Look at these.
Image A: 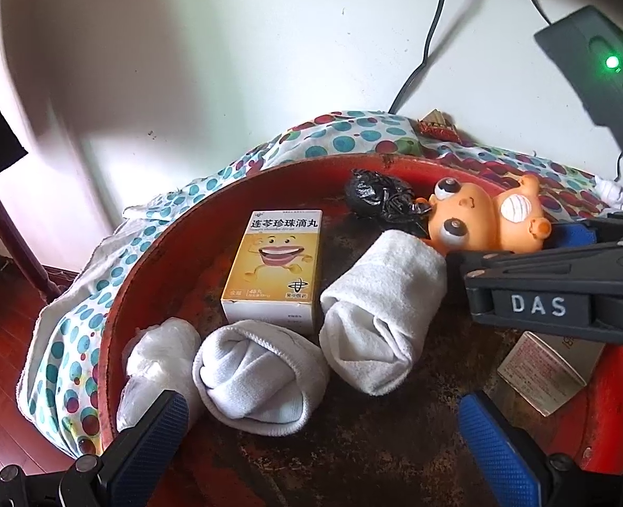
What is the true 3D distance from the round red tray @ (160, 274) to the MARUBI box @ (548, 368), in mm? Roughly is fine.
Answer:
235mm
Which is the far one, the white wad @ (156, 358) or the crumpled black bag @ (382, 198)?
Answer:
the crumpled black bag
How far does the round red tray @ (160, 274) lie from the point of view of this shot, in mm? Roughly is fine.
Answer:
200mm
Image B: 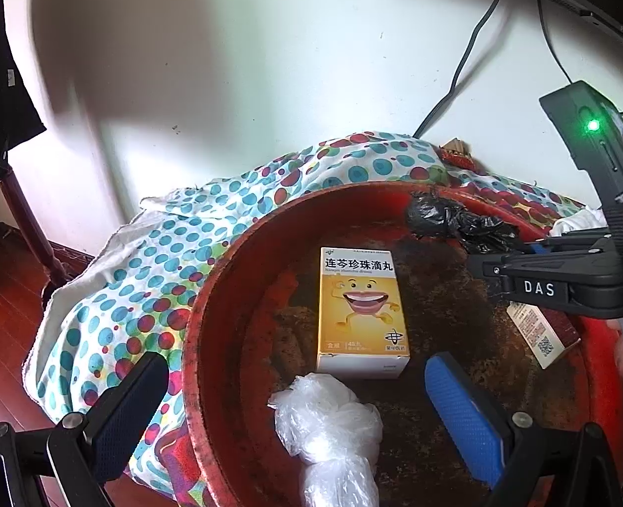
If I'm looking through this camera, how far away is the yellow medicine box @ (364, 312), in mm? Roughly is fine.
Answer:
173mm
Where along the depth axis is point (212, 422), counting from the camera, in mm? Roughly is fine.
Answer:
117mm
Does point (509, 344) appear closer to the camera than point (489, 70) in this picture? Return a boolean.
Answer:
true
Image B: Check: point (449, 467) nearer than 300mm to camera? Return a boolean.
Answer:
true
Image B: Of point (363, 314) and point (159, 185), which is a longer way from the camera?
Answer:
point (159, 185)
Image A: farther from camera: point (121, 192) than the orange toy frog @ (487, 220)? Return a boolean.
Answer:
true
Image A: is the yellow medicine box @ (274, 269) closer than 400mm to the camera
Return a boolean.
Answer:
true
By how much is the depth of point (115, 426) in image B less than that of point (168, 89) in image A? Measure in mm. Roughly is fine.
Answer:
427mm
